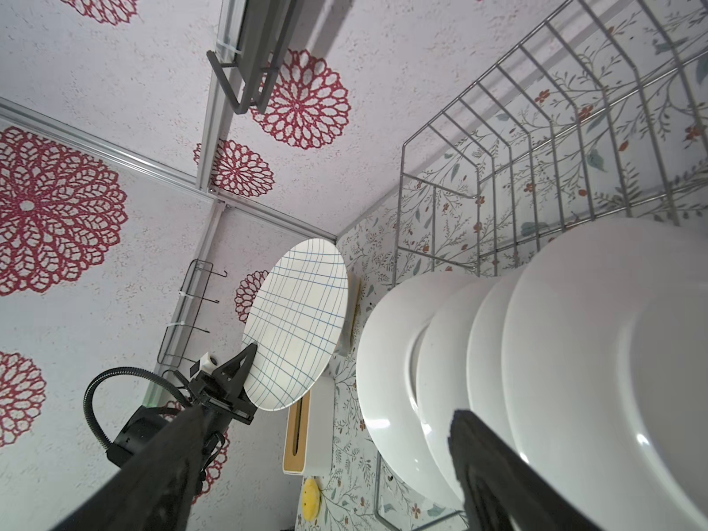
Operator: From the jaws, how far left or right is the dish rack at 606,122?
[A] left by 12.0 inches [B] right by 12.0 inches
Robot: B
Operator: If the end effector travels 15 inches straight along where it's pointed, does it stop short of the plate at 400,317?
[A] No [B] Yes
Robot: A
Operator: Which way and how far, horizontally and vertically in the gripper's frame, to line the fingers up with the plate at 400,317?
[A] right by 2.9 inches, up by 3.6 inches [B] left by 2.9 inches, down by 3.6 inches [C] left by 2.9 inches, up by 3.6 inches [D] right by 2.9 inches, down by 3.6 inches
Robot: D
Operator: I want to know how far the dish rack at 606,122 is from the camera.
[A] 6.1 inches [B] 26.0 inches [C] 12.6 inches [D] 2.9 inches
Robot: C
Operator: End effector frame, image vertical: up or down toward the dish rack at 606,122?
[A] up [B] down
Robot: A
